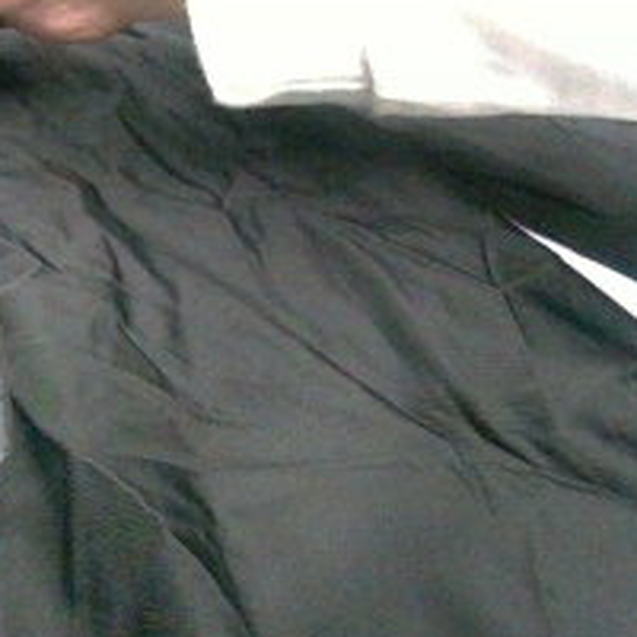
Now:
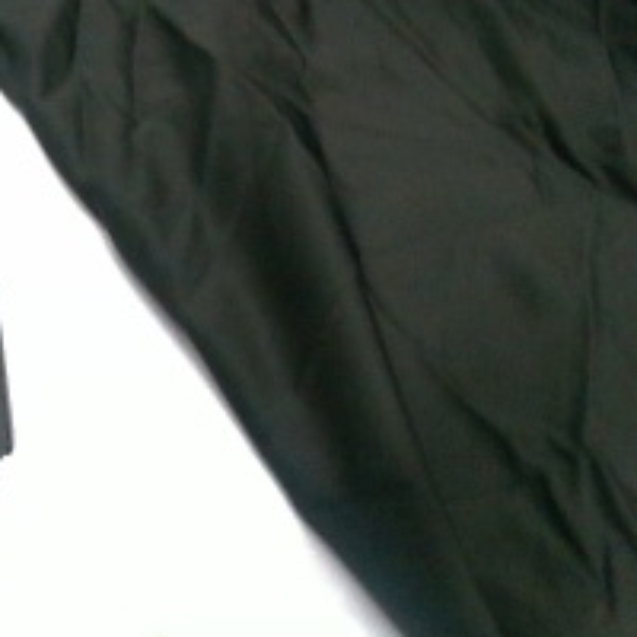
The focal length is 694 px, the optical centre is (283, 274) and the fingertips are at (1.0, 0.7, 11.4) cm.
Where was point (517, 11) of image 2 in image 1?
[402, 271]
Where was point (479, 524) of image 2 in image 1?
out of view
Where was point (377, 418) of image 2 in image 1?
out of view
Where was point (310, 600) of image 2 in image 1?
out of view
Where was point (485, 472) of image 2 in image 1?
out of view
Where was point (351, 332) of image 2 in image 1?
out of view
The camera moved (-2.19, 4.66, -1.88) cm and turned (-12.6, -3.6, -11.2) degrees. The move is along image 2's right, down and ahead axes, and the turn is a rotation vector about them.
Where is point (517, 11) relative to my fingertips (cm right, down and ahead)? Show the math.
In image 1: (402, 271)
Lens distortion: small
With the camera's turn undone = (402, 271) rotated by (12.6, 3.6, 11.2) degrees = (464, 144)
Shift in y = 144 − 11 = 133 px
Pixels from centre = 144 − 274 = -130 px
Depth = (focal length × move down − pixels from centre × move ahead) ÷ shift = (694 × 4.66 − (-130) × (-1.88)) ÷ 133 = (3234.04 − 244.4) ÷ 133 = 2989.64 ÷ 133 = 22.5 cm
Right of the camera = (x − centre x) × depth ÷ focal length = (517 − 283) × 22.5 ÷ 694 = 7.6 cm
Down from the camera = (y − centre y) × depth ÷ focal length = (11 − 274) × 22.5 ÷ 694 = -8.5 cm
Offset = (right, down, depth) − fingertips = (7.6, -8.5, 22.5) − (1.0, 0.7, 11.4) = (6.6, -9.2, 11.1) cm
Between the fingers? no
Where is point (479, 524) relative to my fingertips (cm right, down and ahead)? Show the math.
In image 1: out of view, so can't triangulate
Depth by eye ≈ 13.1 cm
Right of the camera = (x − centre x) × depth ÷ focal length = (479 − 283) × 13.1 ÷ 694 = 3.7 cm
Down from the camera = (y − centre y) × depth ÷ focal length = (524 − 274) × 13.1 ÷ 694 = 4.7 cm
Offset = (right, down, depth) − fingertips = (3.7, 4.7, 13.1) − (1.0, 0.7, 11.4) = (2.7, 4.0, 1.7) cm
Between the fingers? no
